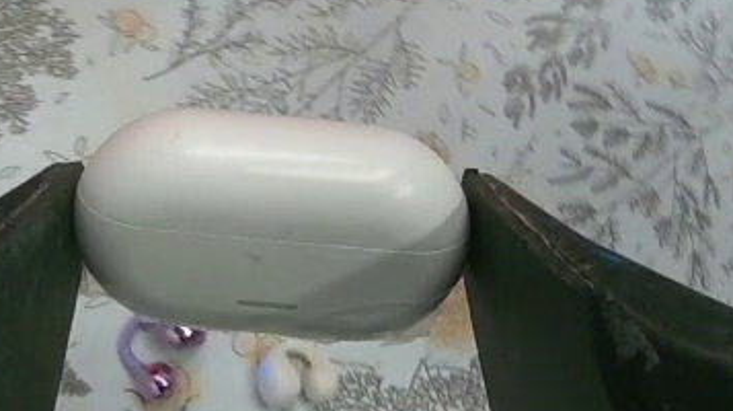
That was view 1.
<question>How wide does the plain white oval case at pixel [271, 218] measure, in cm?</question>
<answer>3.6 centimetres</answer>
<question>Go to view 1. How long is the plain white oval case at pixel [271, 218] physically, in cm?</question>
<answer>6.3 centimetres</answer>
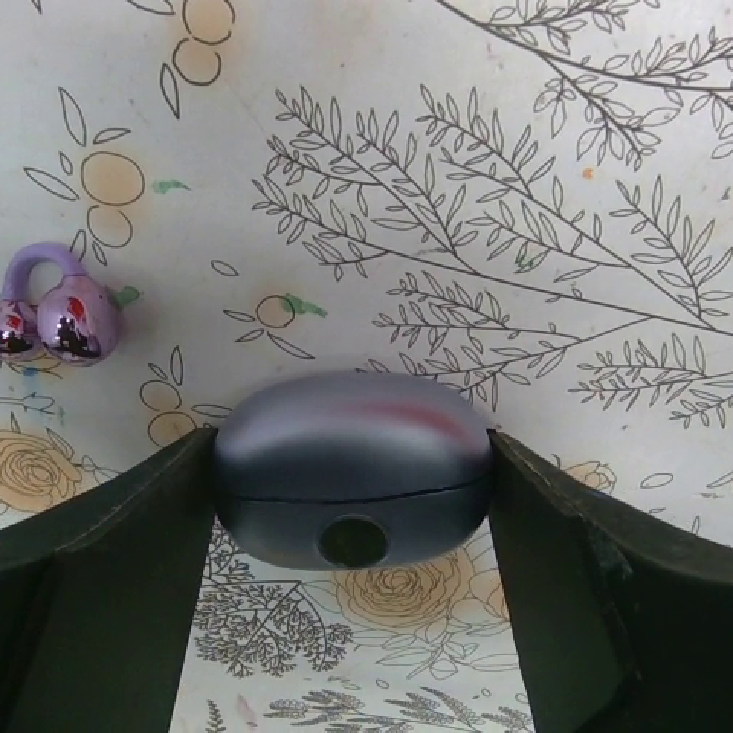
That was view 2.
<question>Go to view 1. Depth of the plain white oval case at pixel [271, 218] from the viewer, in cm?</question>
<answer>12.5 centimetres</answer>
